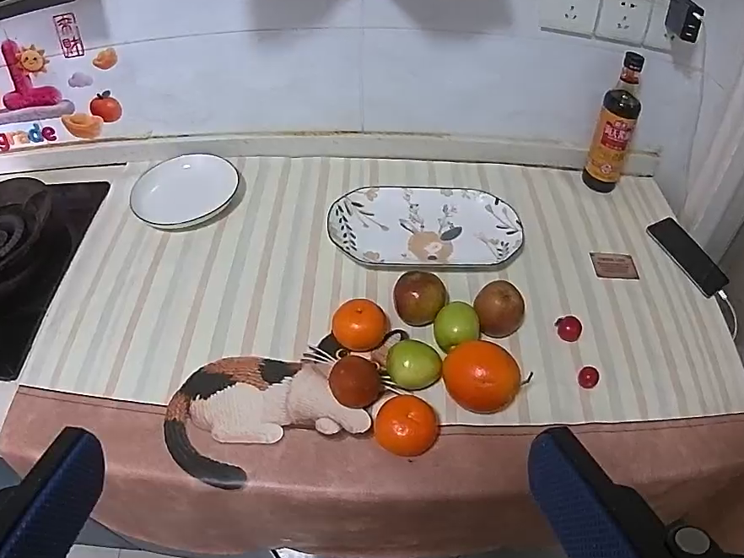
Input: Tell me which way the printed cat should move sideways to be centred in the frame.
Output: Right.
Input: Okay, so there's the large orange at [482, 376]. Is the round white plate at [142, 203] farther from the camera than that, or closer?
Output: Farther.
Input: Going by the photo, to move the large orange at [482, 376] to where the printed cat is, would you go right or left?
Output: Left.
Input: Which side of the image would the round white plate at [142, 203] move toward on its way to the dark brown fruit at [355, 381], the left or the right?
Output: Right.
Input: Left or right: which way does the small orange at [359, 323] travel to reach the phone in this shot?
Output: Right.
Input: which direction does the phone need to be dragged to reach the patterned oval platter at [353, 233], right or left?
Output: Left.
